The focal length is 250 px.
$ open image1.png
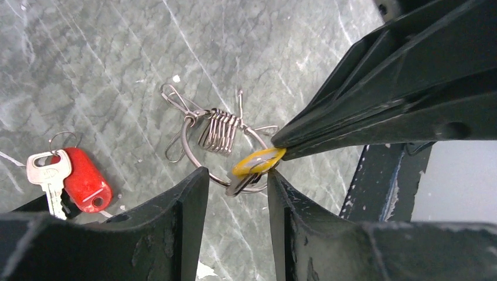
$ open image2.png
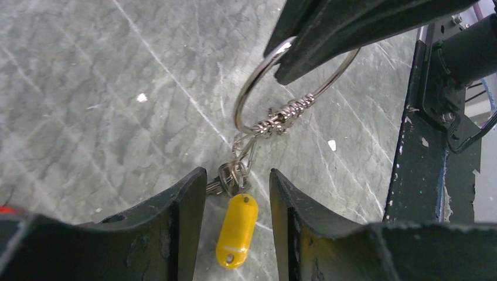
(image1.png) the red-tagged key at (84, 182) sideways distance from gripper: Left 10.3 cm
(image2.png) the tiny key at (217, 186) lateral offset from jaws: Left 1.4 cm
